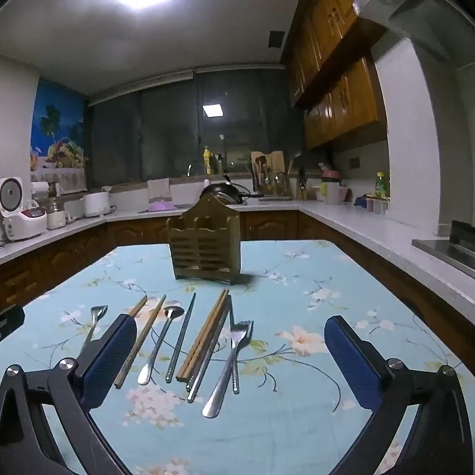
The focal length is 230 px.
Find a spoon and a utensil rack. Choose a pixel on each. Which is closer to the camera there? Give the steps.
Spoon: at (173, 312), depth ≈ 34.5 cm
Utensil rack: at (205, 236), depth ≈ 43.0 cm
Compare the depths: 34.5 < 43.0
Answer: spoon
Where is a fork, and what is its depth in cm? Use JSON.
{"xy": [242, 330], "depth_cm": 29.2}
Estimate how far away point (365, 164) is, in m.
1.247
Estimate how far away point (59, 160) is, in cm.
151.8
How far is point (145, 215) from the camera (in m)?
1.424
